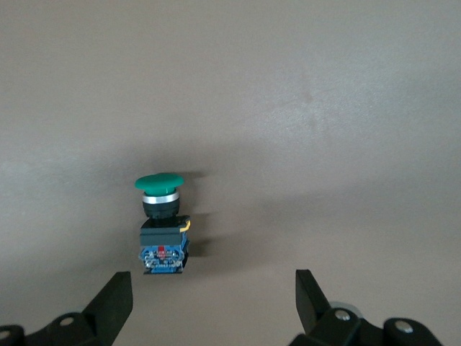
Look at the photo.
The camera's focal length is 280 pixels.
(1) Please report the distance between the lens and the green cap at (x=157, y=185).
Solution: 21.7 cm.
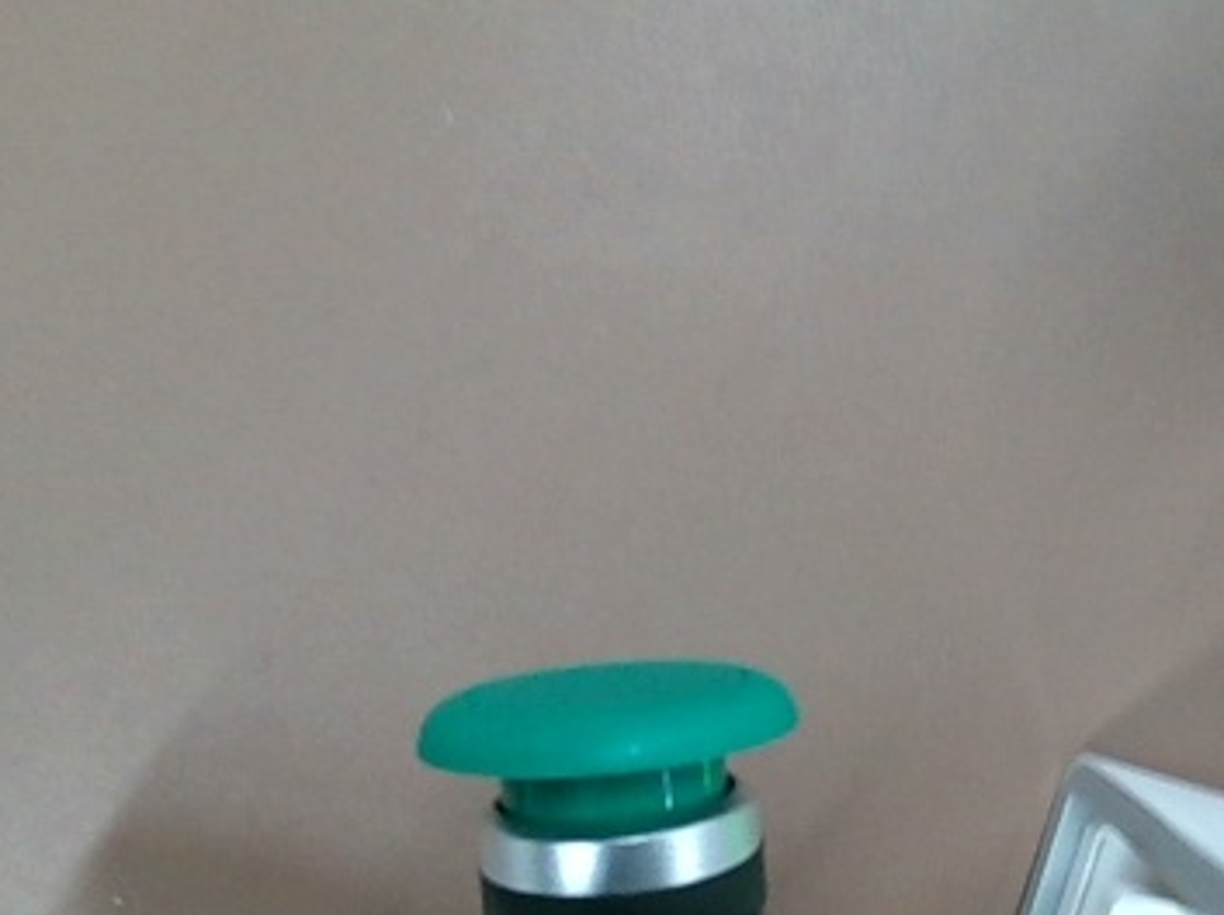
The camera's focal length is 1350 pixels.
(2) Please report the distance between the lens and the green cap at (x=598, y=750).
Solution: 13.5 cm.
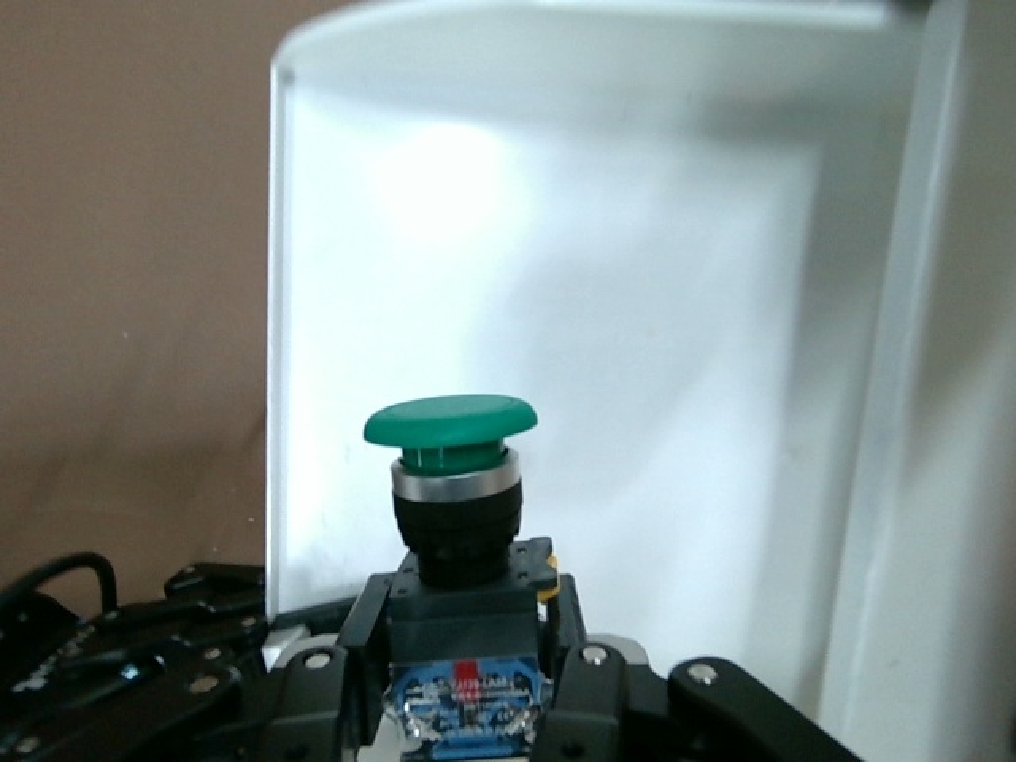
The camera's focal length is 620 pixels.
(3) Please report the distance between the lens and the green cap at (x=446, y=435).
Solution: 13.2 cm.
